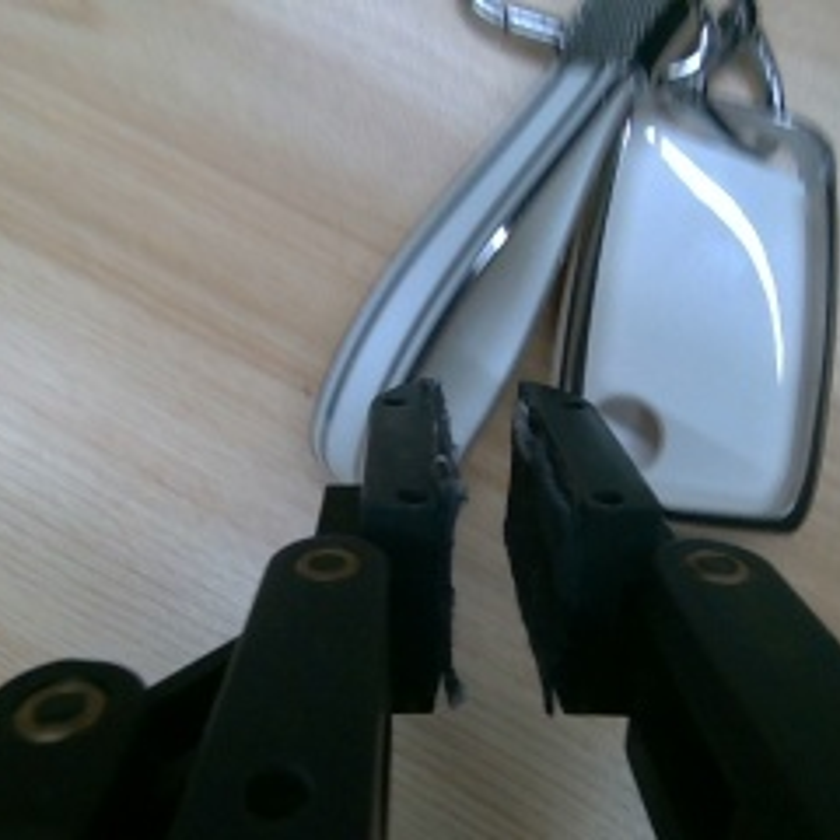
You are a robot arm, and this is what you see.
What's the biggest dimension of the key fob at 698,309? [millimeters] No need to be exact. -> approx. 70 mm
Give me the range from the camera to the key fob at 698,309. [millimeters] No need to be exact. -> approx. 129 mm
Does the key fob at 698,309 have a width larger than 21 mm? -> yes
